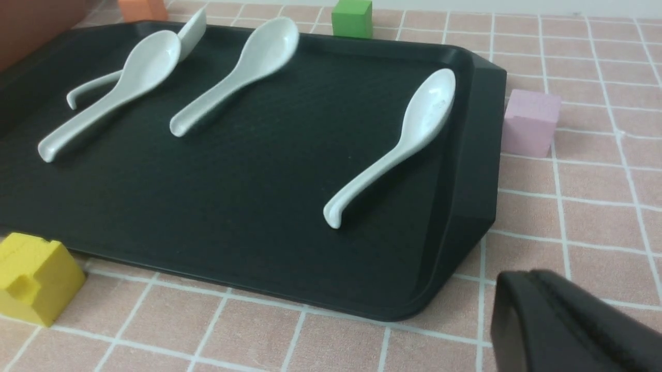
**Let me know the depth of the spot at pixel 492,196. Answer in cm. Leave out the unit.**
29.1

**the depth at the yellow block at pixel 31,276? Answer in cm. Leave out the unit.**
26.0

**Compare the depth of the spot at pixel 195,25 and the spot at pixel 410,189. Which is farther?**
spot at pixel 195,25

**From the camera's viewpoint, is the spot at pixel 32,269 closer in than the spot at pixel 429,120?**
Yes

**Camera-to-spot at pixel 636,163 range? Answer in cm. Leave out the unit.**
35.7

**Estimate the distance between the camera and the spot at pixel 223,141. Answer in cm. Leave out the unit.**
39.2

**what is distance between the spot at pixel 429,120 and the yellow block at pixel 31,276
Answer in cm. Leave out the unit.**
28.3

